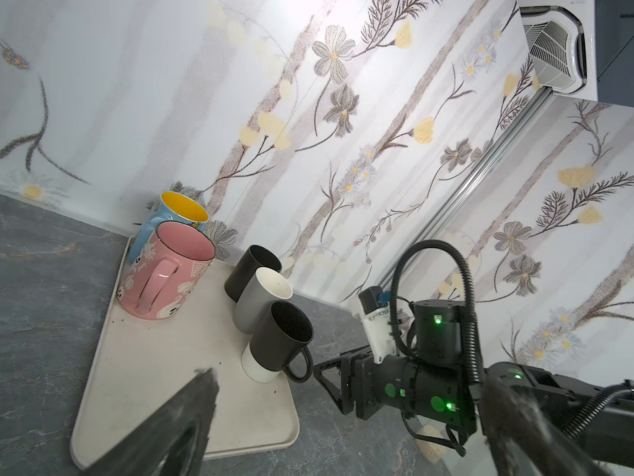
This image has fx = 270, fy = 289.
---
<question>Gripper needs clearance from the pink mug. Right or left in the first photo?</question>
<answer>Right.</answer>
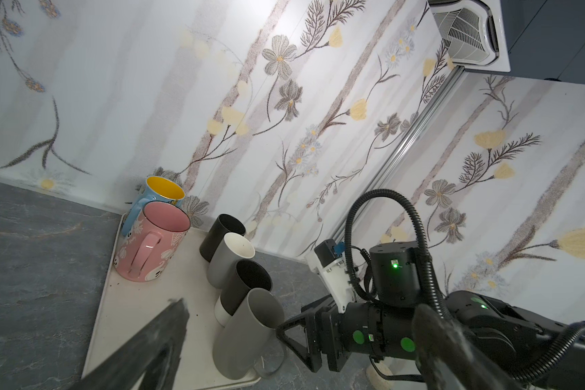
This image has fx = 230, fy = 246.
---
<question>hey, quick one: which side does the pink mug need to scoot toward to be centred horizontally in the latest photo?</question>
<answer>Right.</answer>
